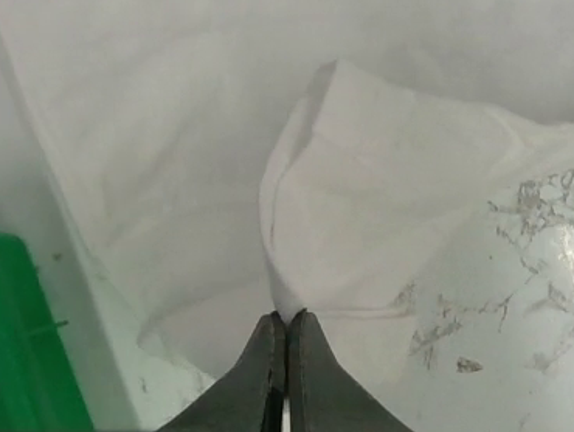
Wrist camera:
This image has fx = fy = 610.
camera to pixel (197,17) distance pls approximately 11.1 inches
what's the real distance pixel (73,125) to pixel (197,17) approximately 3.0 inches
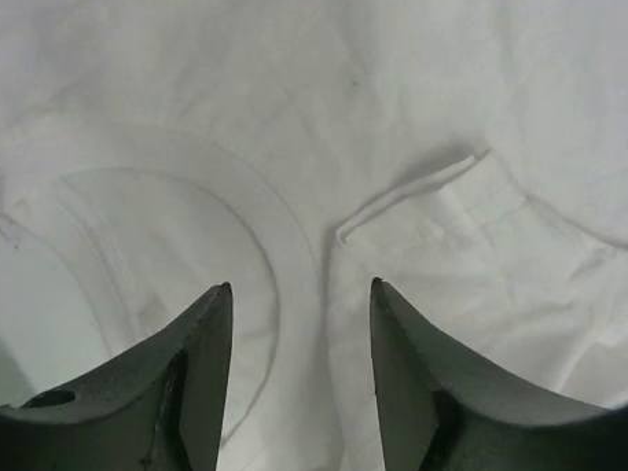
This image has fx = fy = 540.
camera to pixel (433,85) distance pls approximately 8.8 inches
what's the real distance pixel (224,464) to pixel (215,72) approximately 7.0 inches
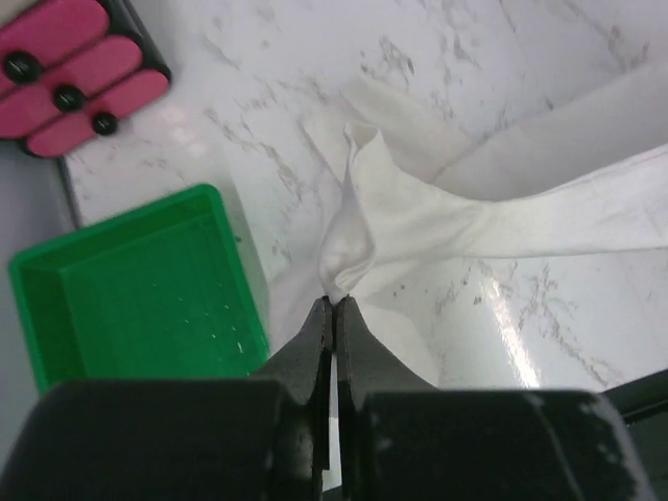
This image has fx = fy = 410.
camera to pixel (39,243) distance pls approximately 19.3 inches
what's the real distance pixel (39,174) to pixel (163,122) approximately 6.7 inches
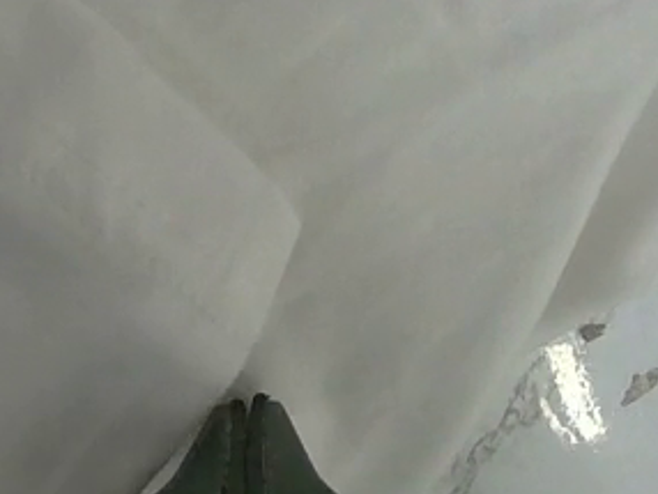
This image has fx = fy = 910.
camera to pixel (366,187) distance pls approximately 6.0 inches
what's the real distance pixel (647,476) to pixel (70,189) approximately 6.5 inches
